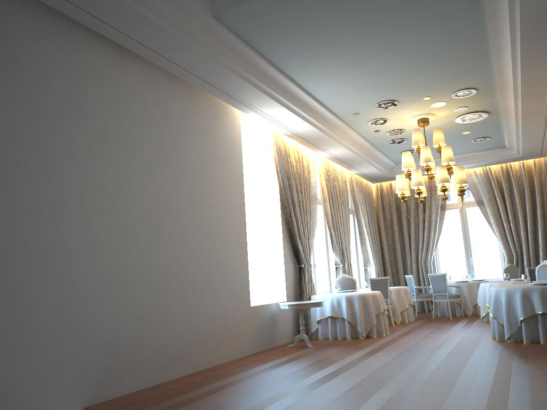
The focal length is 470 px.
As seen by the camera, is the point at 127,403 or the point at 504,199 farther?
the point at 504,199

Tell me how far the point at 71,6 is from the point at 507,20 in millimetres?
5158

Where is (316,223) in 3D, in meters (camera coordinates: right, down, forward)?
(0.96, 0.41, 10.61)

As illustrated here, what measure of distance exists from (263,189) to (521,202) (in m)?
7.88

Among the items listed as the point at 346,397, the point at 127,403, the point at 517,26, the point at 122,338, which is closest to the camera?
the point at 346,397

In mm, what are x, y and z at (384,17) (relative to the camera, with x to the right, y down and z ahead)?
(1387, -2350, 5929)

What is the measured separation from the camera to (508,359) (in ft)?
19.4

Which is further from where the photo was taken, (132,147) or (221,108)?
(221,108)

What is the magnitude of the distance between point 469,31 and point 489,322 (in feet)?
21.1

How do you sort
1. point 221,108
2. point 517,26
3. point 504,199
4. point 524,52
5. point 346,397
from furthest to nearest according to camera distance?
point 504,199, point 221,108, point 524,52, point 517,26, point 346,397

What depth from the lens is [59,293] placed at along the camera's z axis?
15.5 ft

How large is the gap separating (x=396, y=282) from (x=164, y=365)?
33.4ft

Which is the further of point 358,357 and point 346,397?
point 358,357

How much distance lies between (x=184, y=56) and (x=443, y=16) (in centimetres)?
333

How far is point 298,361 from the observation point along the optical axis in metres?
6.81

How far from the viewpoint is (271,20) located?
5.83m

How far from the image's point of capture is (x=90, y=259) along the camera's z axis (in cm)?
513

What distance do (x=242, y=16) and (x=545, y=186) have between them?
10961mm

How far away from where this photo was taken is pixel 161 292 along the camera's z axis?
19.8ft

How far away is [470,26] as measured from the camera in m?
6.30

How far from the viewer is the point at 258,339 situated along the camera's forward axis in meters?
8.05

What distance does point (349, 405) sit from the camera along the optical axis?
168 inches

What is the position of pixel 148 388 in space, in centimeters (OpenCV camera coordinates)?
(-148, 216, 558)
